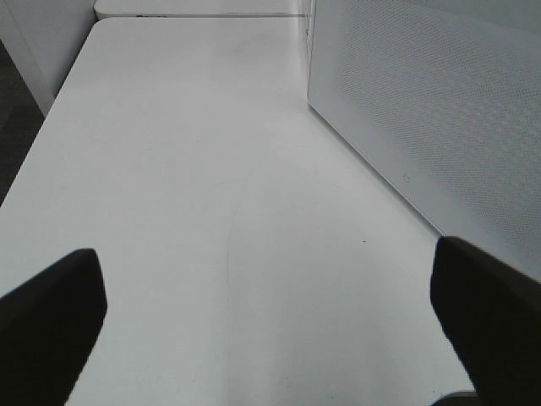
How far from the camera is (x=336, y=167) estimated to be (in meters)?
0.495

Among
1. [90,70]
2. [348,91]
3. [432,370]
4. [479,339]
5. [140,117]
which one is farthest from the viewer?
[90,70]

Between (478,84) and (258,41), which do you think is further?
(258,41)

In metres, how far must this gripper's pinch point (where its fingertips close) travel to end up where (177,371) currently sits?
0.265

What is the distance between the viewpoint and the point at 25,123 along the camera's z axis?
5.889 feet

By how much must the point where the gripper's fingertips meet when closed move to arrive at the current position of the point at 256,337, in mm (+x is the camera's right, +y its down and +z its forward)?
(-11, 101, 241)

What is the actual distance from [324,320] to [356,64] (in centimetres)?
26.1

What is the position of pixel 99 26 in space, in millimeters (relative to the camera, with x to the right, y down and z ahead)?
(-294, -274, 730)

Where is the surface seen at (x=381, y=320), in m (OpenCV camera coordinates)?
(0.099, 0.120, 0.370)

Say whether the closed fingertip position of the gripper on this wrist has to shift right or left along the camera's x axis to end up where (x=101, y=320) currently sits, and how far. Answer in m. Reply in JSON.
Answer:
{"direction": "left", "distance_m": 0.048}

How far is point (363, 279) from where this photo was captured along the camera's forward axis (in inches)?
15.62

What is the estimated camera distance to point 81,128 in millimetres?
551

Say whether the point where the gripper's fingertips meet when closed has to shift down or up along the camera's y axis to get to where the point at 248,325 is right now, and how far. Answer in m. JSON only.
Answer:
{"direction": "down", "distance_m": 0.092}

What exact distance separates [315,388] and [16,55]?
54.8cm

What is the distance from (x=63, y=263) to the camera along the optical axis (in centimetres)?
10.7

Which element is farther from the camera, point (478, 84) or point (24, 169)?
point (24, 169)

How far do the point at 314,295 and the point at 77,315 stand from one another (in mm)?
302

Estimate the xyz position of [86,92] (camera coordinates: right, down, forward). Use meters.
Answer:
(-0.261, -0.132, 0.603)

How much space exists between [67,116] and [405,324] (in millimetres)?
490

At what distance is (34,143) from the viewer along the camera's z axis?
0.534 meters

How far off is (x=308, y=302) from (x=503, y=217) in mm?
177

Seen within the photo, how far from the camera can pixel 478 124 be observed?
326 millimetres

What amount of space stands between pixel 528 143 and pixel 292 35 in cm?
48.2

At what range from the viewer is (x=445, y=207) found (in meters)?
0.401

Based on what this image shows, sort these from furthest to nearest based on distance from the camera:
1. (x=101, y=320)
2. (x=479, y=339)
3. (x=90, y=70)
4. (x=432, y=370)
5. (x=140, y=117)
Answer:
1. (x=90, y=70)
2. (x=140, y=117)
3. (x=432, y=370)
4. (x=101, y=320)
5. (x=479, y=339)

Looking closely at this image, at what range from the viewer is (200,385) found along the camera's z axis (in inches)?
13.27

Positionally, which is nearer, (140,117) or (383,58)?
(383,58)
